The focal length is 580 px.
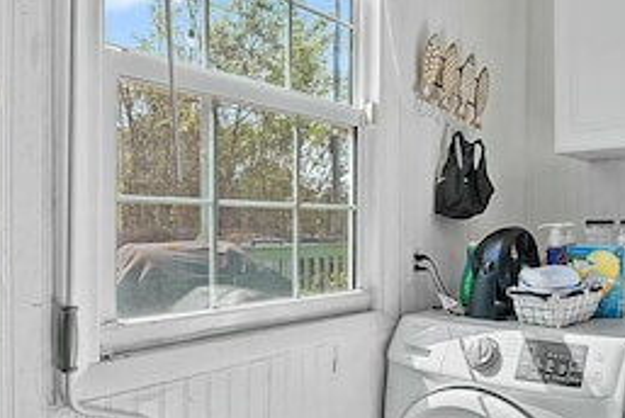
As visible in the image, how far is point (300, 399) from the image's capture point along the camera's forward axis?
1.55m

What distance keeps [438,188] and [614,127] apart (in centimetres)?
61

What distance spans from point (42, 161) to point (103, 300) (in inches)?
12.1

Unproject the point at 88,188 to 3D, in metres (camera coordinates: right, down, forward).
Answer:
(-0.41, -0.04, 1.22)

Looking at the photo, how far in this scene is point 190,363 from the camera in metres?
1.32

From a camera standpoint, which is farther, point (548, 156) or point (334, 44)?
point (548, 156)

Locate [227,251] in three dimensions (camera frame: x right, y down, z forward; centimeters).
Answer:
(-19, 11, 150)

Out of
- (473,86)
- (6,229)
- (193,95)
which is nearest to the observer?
(6,229)

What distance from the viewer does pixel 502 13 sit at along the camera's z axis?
234 centimetres

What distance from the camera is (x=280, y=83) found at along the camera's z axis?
164 cm

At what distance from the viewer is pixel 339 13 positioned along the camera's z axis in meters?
1.80

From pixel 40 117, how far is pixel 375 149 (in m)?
0.95

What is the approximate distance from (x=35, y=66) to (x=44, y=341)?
50 cm

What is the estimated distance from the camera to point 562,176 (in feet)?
7.35

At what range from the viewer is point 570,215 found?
2.22m

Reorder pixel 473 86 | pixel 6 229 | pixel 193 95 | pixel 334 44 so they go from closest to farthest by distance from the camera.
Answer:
pixel 6 229
pixel 193 95
pixel 334 44
pixel 473 86

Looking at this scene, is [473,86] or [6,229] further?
[473,86]

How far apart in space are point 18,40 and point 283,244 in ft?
2.54

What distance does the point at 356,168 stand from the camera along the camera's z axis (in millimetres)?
1817

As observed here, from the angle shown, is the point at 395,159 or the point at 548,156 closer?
the point at 395,159

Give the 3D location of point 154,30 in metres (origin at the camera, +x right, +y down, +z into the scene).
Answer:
(-0.33, -0.39, 1.38)

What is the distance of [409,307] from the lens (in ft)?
6.18

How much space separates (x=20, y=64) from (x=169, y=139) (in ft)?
1.12
